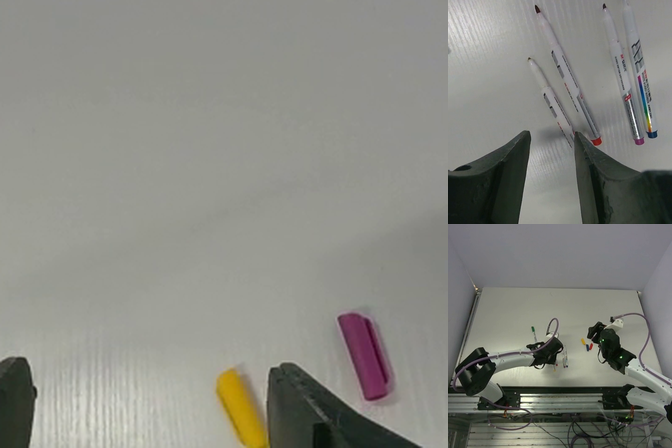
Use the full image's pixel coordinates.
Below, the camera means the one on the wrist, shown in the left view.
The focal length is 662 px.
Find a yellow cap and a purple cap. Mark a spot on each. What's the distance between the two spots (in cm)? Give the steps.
Yellow cap: pixel (240, 410), depth ~ 31.8 cm
Purple cap: pixel (363, 356), depth ~ 30.3 cm
Difference in the image plane ~ 6.1 cm
Depth difference = 31.8 - 30.3 = 1.5 cm
Distance = sqrt(difference in the image plane**2 + depth difference**2) = sqrt(6.1**2 + 1.5**2) = 6.3 cm
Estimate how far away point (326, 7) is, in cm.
39.1
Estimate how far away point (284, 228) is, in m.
0.350
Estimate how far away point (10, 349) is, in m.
0.392
